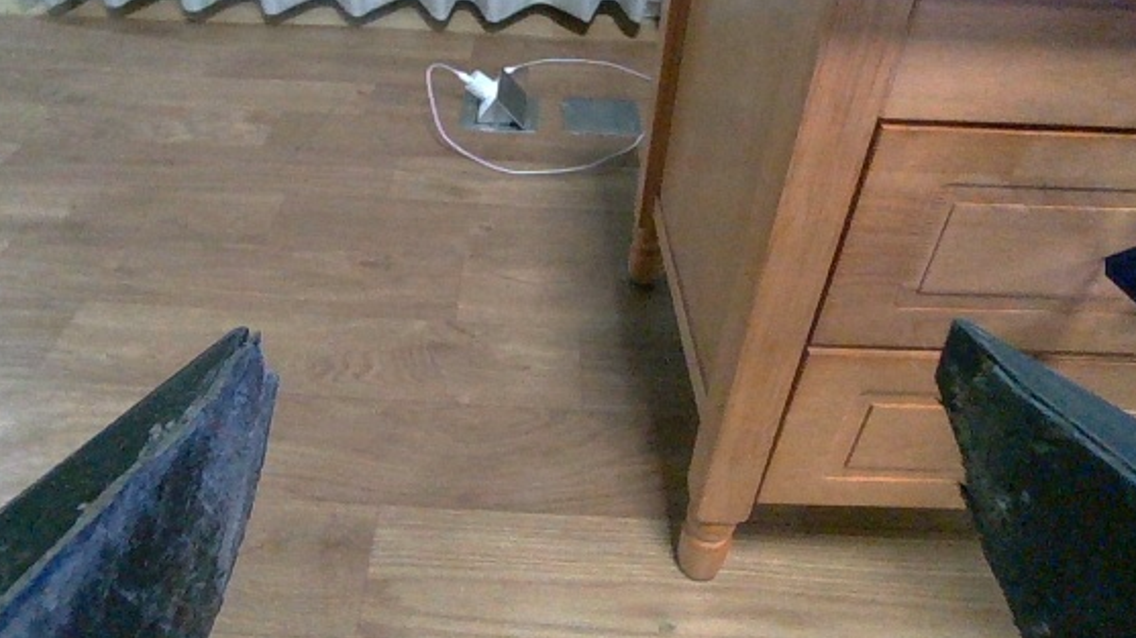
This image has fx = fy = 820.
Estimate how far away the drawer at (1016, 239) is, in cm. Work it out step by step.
Actual span: about 16.0 cm
Endpoints: (844, 234), (1135, 243)
Span in pixels = sqrt((1135 - 844)^2 + (243 - 234)^2) = 291 px
Distance = focal length * actual span / span in pixels = 820 * 16.0 / 291 = 45.1 cm
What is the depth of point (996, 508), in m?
0.087
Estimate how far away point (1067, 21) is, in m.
0.361
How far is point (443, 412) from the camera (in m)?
0.800
